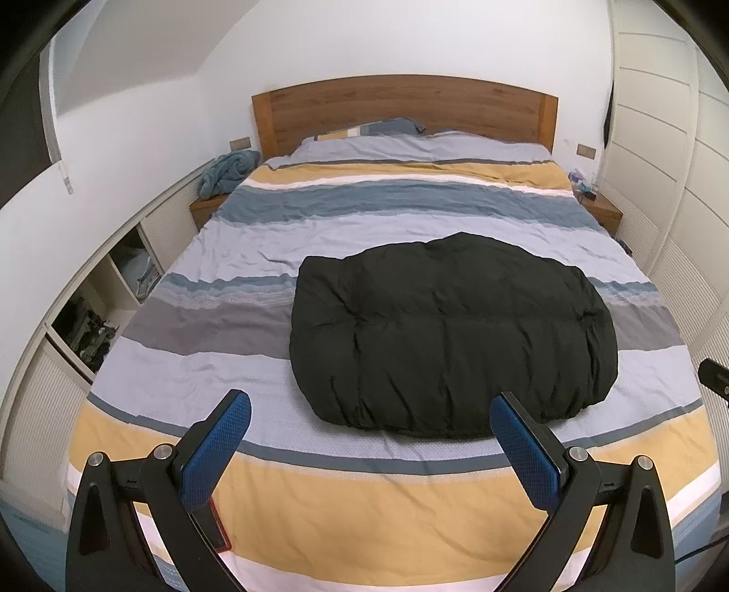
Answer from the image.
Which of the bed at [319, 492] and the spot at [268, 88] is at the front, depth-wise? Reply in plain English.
Checking the bed at [319, 492] against the spot at [268, 88], the one with less depth is the bed at [319, 492].

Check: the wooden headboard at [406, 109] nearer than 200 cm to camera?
yep

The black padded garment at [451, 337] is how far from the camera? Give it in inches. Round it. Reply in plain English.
Seen from the camera, the black padded garment at [451, 337] lies at a depth of 14 in.

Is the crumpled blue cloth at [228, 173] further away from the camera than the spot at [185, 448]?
yep

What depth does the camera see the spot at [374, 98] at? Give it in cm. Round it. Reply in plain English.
The spot at [374, 98] lies at roughly 122 cm from the camera.

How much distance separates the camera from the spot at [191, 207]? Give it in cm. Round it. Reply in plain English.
The range from the camera to the spot at [191, 207] is 147 cm.

